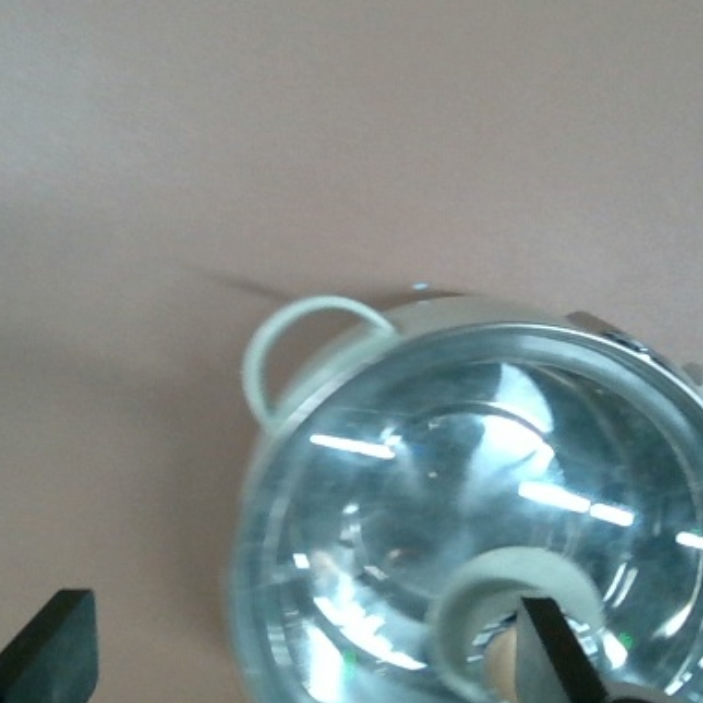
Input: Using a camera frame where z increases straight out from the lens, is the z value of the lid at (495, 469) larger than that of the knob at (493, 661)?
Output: yes
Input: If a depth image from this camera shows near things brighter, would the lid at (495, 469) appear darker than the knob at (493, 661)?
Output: yes
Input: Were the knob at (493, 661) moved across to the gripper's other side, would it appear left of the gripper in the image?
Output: yes
